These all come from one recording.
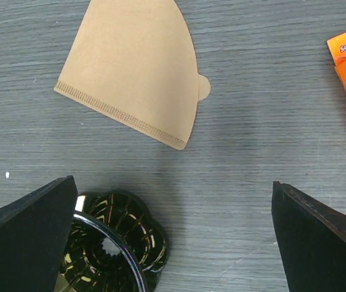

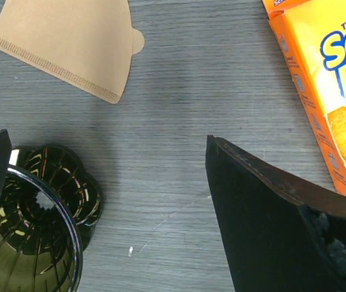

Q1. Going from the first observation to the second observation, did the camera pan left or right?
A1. Right.

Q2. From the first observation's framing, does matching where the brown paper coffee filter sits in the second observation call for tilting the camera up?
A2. No.

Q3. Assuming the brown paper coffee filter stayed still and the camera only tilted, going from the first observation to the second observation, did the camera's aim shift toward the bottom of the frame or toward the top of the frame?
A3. Toward the bottom of the frame.

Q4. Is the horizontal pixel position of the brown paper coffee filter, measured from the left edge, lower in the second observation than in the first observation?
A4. Yes.

